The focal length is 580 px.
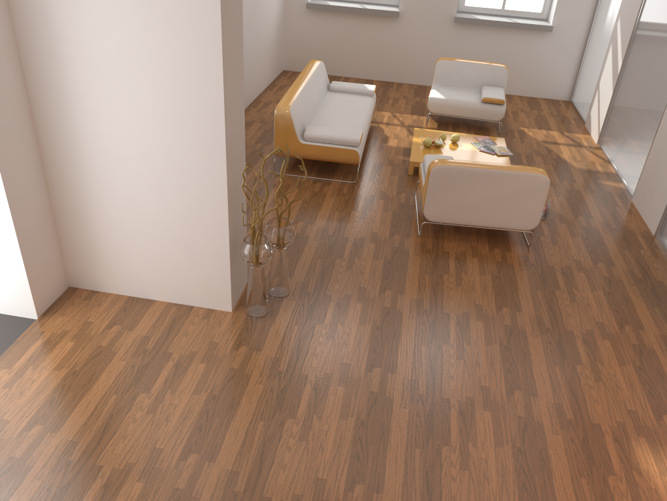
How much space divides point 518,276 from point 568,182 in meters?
2.04

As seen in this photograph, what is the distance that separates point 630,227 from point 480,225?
154 cm

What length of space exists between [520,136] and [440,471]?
515 cm

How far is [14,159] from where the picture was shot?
10.3 ft

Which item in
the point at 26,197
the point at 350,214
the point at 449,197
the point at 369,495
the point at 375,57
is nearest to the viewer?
the point at 369,495

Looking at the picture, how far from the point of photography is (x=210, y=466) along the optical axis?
272 cm

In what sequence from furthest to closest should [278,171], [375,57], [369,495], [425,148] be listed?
[375,57] > [425,148] > [278,171] > [369,495]

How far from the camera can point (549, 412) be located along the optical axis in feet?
10.3

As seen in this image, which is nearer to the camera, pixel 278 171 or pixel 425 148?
pixel 278 171

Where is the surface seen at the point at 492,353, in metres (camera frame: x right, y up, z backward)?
(0.97, -0.63, -3.53)

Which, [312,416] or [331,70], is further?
[331,70]

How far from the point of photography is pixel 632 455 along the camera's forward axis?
2.93 m

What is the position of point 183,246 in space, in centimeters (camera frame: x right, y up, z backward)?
(-91, 2, -352)

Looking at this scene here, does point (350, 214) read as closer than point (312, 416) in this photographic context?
No

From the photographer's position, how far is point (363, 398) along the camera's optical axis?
314cm

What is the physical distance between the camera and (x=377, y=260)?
436 cm

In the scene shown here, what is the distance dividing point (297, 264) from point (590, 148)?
4.32 m

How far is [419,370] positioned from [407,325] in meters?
0.42

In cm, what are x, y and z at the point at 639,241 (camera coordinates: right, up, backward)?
(259, 8, -489)

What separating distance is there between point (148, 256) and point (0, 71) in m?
1.28

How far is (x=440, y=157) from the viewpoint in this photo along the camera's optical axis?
5.06 meters

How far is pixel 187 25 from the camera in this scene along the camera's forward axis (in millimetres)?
2836

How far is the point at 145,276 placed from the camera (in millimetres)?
3691
